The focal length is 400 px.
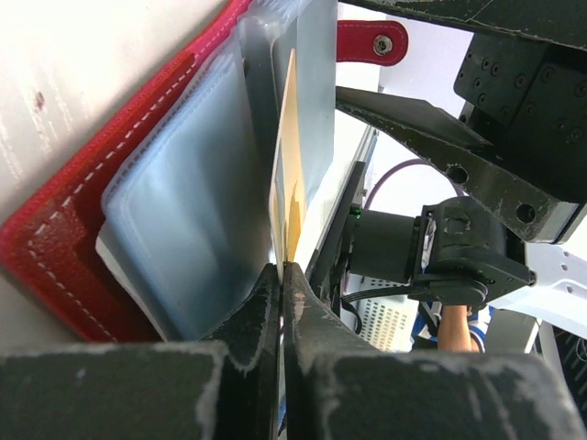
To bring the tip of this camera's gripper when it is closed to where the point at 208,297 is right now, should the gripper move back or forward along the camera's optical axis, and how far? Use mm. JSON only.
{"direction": "back", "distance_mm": 46}

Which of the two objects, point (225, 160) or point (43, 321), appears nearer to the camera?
point (43, 321)

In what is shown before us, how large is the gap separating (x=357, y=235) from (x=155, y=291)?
0.933 ft

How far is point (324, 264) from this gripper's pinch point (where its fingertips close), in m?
0.157

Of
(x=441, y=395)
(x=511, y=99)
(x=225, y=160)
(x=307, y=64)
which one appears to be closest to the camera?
(x=441, y=395)

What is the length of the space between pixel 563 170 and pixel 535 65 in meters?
0.046

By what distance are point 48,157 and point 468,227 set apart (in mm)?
311

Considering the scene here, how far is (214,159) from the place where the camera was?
98 millimetres

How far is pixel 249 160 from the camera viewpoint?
12.0cm

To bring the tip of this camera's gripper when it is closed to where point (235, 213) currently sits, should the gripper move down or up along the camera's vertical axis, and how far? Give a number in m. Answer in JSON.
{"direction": "up", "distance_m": 0.021}

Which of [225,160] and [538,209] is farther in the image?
[538,209]

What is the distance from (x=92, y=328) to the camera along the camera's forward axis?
75 millimetres

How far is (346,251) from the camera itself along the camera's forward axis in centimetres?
35.2

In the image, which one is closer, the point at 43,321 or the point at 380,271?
the point at 43,321

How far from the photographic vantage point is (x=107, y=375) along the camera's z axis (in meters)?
0.031

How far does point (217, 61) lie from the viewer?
96 mm

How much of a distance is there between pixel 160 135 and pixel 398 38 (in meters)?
0.149

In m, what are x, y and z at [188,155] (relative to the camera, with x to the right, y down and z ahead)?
(-0.023, -0.014, 0.085)

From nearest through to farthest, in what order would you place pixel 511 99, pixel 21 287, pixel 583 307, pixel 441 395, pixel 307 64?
pixel 441 395
pixel 21 287
pixel 307 64
pixel 511 99
pixel 583 307

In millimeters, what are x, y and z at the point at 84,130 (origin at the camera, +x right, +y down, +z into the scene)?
(-38, -16, 70)

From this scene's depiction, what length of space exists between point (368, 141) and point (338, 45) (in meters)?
0.328

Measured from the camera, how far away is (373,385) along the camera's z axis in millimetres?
31

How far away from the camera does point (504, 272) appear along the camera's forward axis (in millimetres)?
301

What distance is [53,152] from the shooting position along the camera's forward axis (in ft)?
0.212

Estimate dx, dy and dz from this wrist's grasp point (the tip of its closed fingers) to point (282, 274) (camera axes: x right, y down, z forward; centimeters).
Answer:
(0.1, -0.2, -2.3)

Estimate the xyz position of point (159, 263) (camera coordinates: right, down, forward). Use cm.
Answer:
(-2.7, 0.9, 7.8)
